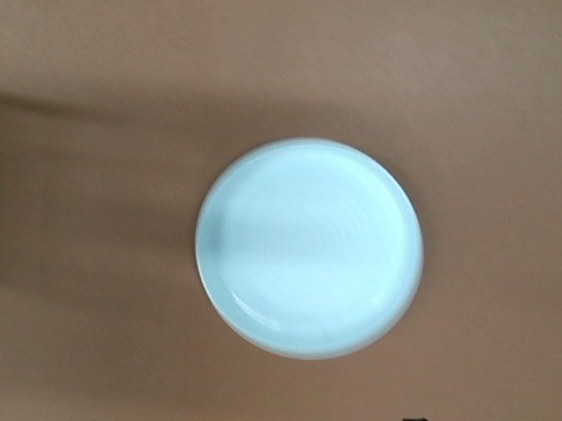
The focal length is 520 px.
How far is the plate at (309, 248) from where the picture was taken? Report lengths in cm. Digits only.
44
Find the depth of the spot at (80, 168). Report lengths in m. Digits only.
0.44
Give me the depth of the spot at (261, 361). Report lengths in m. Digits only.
0.47
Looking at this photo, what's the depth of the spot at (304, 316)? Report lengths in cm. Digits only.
45
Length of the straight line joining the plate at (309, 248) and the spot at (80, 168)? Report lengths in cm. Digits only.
20
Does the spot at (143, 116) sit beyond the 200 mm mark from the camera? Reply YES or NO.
YES
